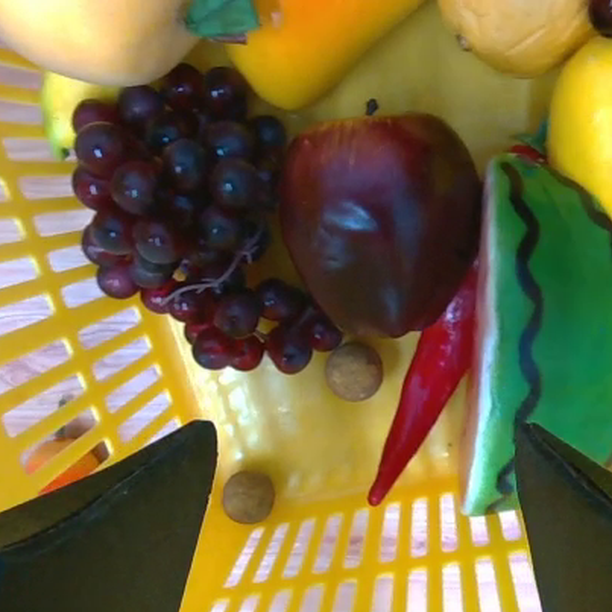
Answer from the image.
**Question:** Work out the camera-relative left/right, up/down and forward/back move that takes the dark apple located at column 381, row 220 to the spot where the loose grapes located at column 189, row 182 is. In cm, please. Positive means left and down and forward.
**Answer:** +6.8, -1.5, +0.8

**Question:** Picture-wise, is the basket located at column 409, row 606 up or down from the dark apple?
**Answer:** down

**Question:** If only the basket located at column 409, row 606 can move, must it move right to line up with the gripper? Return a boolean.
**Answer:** False

